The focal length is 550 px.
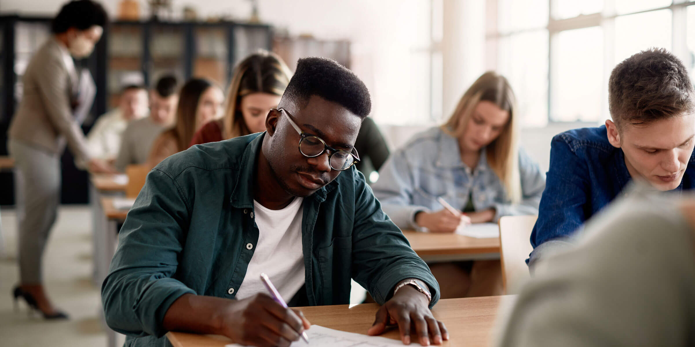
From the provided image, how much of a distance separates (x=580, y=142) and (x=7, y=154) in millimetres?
7765

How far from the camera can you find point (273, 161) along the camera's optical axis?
4.11 ft

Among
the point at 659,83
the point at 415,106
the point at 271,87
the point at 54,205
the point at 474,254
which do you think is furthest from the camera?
the point at 415,106

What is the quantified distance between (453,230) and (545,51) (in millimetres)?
3846

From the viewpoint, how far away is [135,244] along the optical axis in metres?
1.05

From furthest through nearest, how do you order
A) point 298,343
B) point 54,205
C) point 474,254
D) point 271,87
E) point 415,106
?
point 415,106
point 54,205
point 271,87
point 474,254
point 298,343

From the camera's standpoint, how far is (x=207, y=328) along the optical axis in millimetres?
941

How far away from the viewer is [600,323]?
35cm

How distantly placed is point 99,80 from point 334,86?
24.1 ft

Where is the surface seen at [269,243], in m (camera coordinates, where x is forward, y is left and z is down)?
(1.33, 0.19, 0.17)

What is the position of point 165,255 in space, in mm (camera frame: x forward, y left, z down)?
(1091, 358, 162)

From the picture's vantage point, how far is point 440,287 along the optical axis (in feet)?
7.38

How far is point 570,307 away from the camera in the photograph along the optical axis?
0.36m

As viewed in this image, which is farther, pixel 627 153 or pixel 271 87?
pixel 271 87

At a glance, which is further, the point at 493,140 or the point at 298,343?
the point at 493,140

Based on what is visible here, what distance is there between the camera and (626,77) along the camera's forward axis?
1276mm

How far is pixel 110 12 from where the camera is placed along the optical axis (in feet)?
26.1

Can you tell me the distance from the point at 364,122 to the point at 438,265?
1133 mm

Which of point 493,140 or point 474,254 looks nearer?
point 474,254

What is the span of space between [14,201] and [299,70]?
25.3 ft

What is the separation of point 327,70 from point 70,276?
12.7ft

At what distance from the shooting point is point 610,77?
4.43 feet

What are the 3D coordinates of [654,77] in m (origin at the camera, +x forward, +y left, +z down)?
(1.24, -0.69, -0.22)
